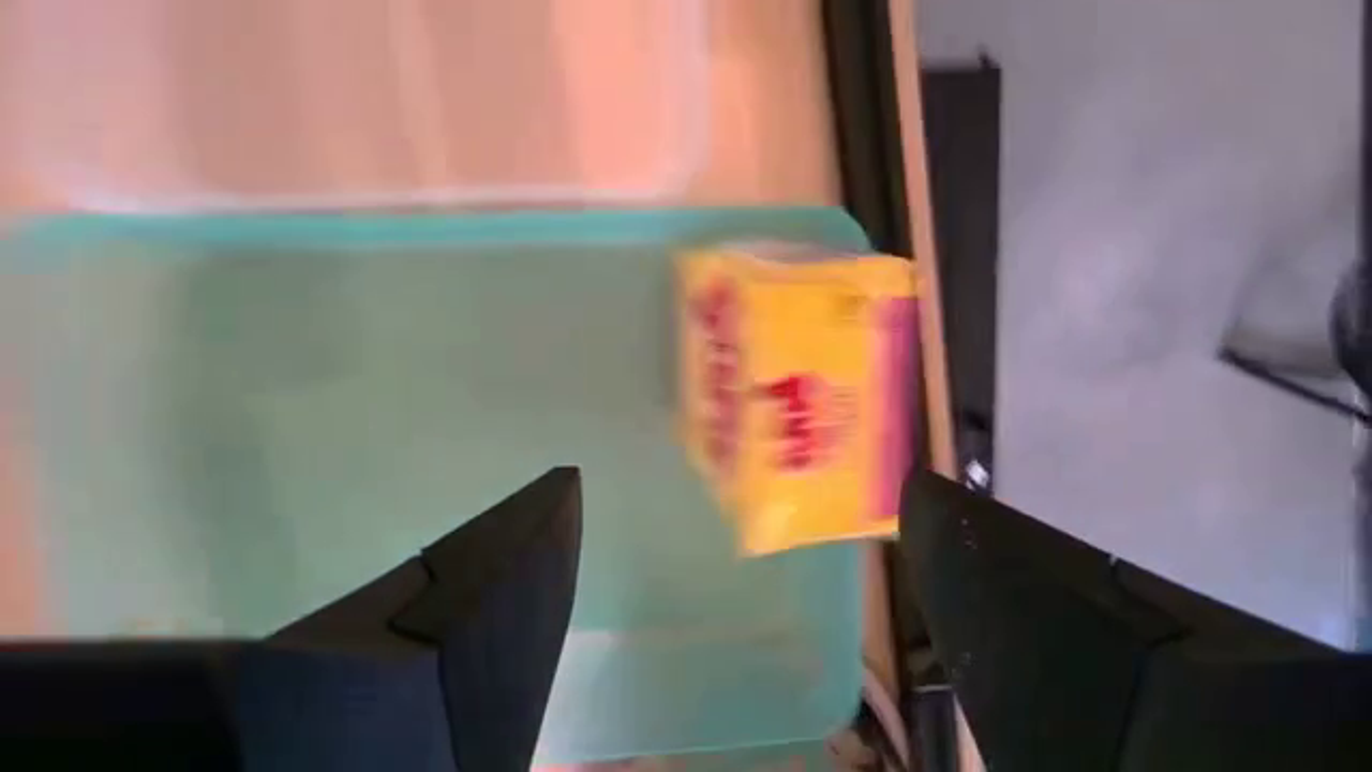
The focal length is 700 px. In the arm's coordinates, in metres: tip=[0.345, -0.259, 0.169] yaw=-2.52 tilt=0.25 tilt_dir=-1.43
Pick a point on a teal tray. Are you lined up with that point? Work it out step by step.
Teal tray: pixel (307, 378)
Spot straight below the gripper: (659, 367)
Error right in the image ≈ -0.136 m
Error up in the image ≈ -0.003 m
Image right, in the arm's axes = (cos(yaw), sin(yaw)) = (cos(-2.52), sin(-2.52)) = (-0.813, -0.582)
Image up, in the arm's axes = (-sin(yaw), cos(yaw)) = (0.582, -0.813)
Move = error right · image right + error up · image up = -0.136 · (-0.813, -0.582) + (-0.003) · (0.582, -0.813) = (0.109, 0.082) m
Target = tip + move = (0.345, -0.259) + (0.109, 0.082) = (0.454, -0.177) m
Length of the move = √(0.109² + 0.082²) = 0.136 m
Lined up (within 0.02 m)? 0.136 ≥ 0.02, so no
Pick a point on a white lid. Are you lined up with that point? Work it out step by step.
White lid: pixel (206, 104)
Spot straight below the gripper: (659, 367)
Error right in the image ≈ -0.163 m
Error up in the image ≈ 0.097 m
Image right, in the arm's axes = (cos(yaw), sin(yaw)) = (cos(-2.52), sin(-2.52)) = (-0.813, -0.582)
Image up, in the arm's axes = (-sin(yaw), cos(yaw)) = (0.582, -0.813)
Move = error right · image right + error up · image up = -0.163 · (-0.813, -0.582) + 0.097 · (0.582, -0.813) = (0.189, 0.016) m
Target = tip + move = (0.345, -0.259) + (0.189, 0.016) = (0.534, -0.243) m
Length of the move = √(0.189² + 0.016²) = 0.190 m
Lined up (within 0.02 m)? 0.190 ≥ 0.02, so no
